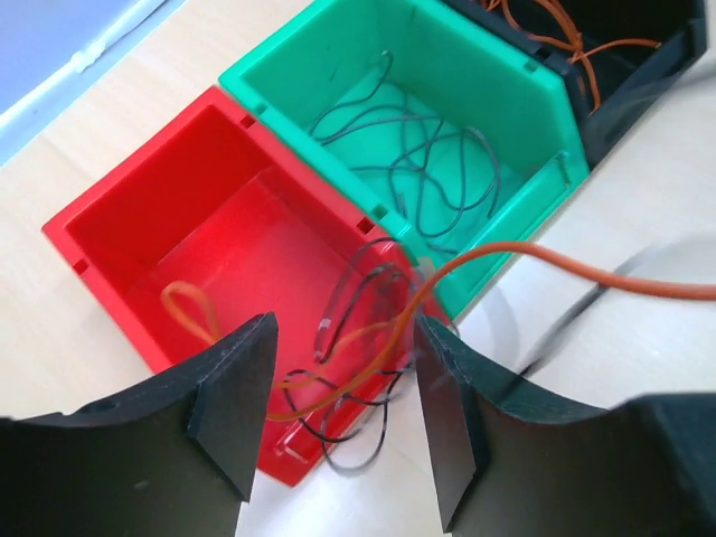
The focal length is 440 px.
Tell me the distance between the camera and the surface at <431, 77>.
=> 282 mm.
does the surface at <109, 121> sit closer to the lens than the surface at <620, 157> does
=> No.
How far is the surface at <172, 225> from me, looking through this camera?
=> 278 mm.
Find which of the surface at <267, 234> and the surface at <170, 322> lies farther from the camera.
=> The surface at <267, 234>.
Quick one: depth of the surface at <84, 84>?
=> 362 mm.
Let me check the distance from the surface at <267, 234> to the surface at <109, 121>.
=> 167 mm.
Kindly provide the distance between the surface at <84, 84> and the surface at <431, 77>.
=> 290 mm.
From the surface at <170, 322>, how far is the surface at <620, 157>?
=> 302 mm.
